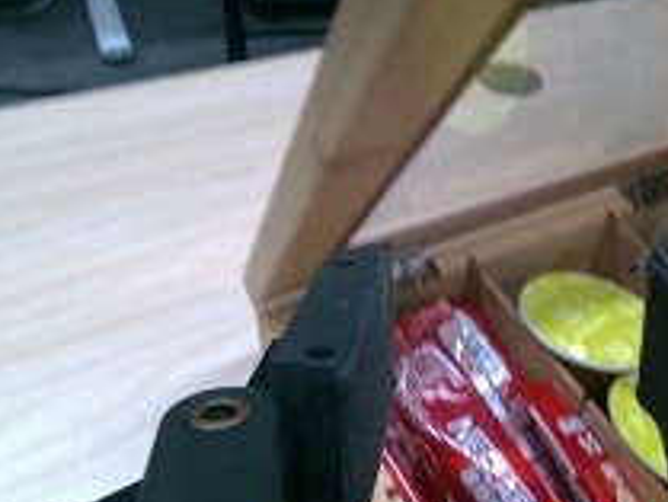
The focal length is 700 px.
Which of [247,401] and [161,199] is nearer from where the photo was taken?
[247,401]

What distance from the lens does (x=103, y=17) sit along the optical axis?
6.014 feet

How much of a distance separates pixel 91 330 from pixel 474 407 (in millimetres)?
197

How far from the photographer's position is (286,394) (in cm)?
7.6

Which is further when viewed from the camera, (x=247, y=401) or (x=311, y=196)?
(x=311, y=196)

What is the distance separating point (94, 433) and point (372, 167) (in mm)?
194

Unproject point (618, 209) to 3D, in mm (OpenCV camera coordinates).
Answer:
(120, -18, 279)

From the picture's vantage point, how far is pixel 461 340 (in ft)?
0.763

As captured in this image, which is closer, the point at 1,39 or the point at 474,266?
the point at 474,266

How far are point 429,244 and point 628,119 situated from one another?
8.7 centimetres

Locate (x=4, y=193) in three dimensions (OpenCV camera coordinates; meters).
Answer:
(-0.170, -0.030, 0.405)

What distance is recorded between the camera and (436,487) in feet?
0.659

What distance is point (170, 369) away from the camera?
12.52 inches

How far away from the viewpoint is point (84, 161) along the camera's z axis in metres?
0.425

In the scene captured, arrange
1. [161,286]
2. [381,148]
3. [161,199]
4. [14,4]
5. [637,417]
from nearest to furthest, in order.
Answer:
[381,148]
[637,417]
[161,286]
[161,199]
[14,4]

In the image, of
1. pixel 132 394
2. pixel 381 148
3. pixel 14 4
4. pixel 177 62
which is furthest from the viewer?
pixel 14 4

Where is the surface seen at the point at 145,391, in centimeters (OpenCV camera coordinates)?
(-7.7, 6.0, 31.0)

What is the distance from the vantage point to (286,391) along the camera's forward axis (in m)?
0.076

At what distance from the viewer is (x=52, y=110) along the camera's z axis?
463 millimetres

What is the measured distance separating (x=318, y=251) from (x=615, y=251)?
0.461ft

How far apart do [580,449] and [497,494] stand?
1.26 inches

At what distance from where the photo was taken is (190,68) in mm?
1726

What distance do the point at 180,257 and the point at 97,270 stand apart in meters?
0.038
